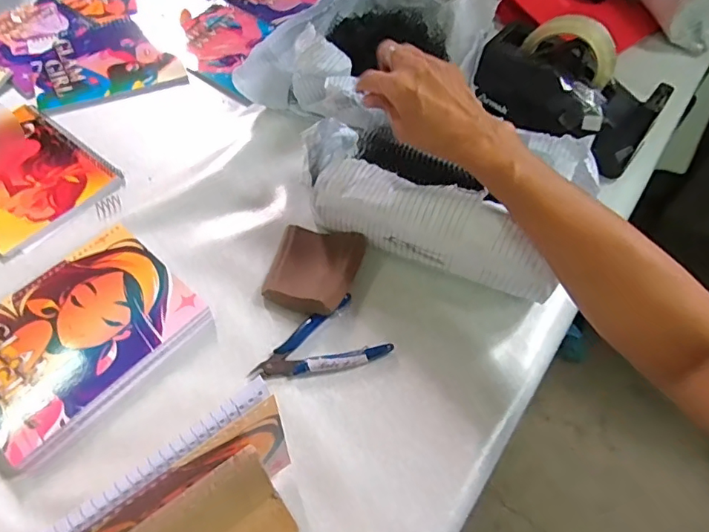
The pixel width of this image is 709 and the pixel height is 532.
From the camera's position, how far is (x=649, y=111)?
54.6cm

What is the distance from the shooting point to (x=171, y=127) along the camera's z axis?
0.611 meters

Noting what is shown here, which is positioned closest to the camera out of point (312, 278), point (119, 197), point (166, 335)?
point (166, 335)

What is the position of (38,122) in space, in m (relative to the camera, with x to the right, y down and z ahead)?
(-0.403, -0.182, 0.600)

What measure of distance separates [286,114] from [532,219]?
36.4 centimetres

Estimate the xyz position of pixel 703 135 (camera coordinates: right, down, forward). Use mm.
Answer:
(742, -279, 1126)

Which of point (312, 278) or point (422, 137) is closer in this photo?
point (422, 137)

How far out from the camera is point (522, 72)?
0.586m

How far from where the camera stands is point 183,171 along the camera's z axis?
1.879ft

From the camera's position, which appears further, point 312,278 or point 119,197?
point 119,197

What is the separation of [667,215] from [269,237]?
116.8cm

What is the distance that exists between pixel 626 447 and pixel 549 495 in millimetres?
224

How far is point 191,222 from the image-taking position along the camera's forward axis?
0.523 meters

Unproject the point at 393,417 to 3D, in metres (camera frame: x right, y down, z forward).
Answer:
(0.033, 0.130, 0.430)

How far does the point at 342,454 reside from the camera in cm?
40.5

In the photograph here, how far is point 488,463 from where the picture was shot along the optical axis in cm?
41.9

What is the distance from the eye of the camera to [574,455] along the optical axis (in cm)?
130.2

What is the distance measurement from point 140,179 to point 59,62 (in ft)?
0.869

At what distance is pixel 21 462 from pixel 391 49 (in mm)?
459

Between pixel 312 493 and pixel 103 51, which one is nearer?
pixel 312 493

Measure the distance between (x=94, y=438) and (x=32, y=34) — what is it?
63.7cm

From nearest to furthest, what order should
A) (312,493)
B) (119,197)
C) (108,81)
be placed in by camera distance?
(312,493)
(119,197)
(108,81)

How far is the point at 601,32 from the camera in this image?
0.546 m
